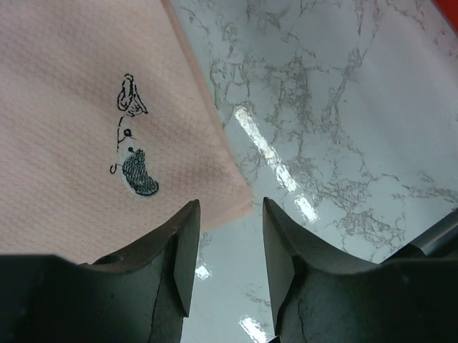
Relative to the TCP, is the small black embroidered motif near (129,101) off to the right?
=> no
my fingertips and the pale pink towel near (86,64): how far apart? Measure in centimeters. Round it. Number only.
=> 14
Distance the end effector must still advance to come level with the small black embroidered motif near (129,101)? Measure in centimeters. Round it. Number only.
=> 8
